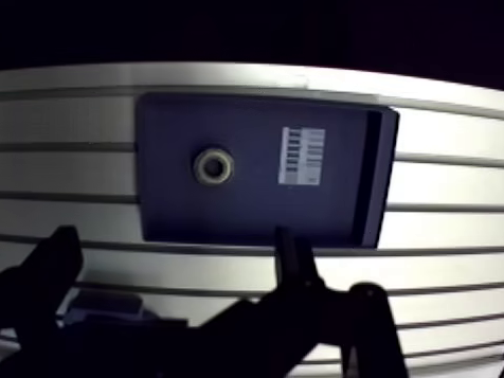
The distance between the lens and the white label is 33.9 cm.
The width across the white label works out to 3.6 cm.
